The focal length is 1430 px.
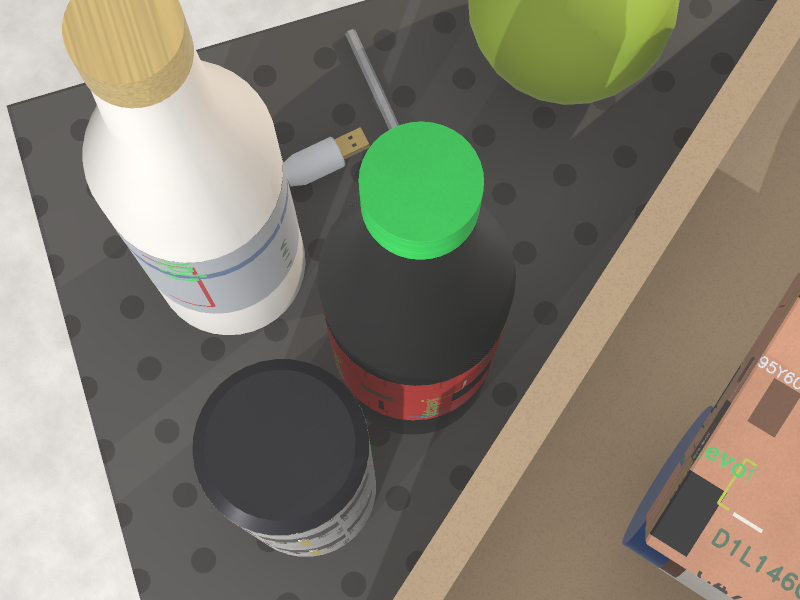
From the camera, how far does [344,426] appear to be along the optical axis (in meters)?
0.427

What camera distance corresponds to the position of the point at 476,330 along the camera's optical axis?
41.8cm

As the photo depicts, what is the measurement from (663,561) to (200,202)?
213 millimetres

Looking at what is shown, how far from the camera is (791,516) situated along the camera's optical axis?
42.7 cm

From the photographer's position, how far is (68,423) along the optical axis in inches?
56.26

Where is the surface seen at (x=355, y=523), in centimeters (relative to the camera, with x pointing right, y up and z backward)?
(-1.6, -7.8, -50.4)

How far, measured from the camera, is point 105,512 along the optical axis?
1.409m

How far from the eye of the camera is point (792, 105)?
1.931 ft

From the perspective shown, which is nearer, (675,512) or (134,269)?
(675,512)

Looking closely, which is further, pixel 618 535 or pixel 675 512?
pixel 618 535

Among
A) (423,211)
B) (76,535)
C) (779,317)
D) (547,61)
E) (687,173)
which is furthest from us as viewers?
(76,535)

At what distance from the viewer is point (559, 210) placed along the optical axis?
58.1 centimetres

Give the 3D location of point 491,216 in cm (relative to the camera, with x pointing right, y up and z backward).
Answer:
(2.8, 2.5, -43.2)

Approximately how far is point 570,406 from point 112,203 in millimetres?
213

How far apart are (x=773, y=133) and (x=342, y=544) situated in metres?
0.241

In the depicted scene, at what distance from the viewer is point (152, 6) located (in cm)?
35.3

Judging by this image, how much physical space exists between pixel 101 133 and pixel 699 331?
0.265 metres

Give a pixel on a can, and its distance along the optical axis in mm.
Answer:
(287, 456), 425 mm
